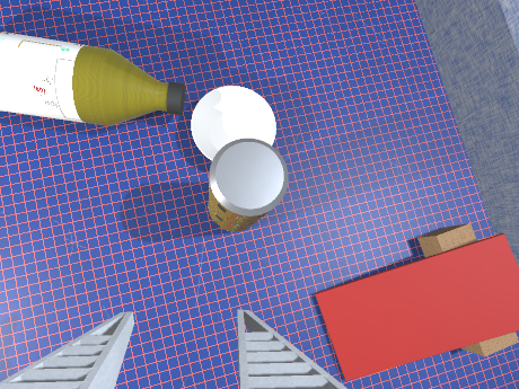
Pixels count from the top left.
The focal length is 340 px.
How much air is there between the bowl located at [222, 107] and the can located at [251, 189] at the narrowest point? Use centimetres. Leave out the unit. 0.8
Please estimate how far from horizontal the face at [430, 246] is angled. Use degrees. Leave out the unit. 90
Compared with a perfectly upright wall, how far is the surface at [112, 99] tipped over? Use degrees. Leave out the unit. 41
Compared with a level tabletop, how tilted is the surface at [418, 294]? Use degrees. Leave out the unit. 13
